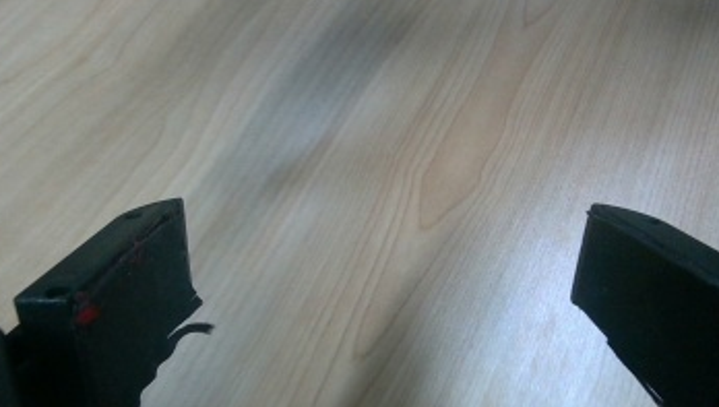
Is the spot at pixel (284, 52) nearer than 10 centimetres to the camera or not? no
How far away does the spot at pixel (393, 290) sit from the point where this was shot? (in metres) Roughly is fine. 0.18 metres
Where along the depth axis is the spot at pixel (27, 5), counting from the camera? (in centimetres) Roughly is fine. 24 centimetres
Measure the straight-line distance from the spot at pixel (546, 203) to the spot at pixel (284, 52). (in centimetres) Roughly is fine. 15 centimetres
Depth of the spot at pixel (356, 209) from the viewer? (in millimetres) 193 millimetres
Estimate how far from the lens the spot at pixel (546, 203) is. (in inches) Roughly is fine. 8 inches
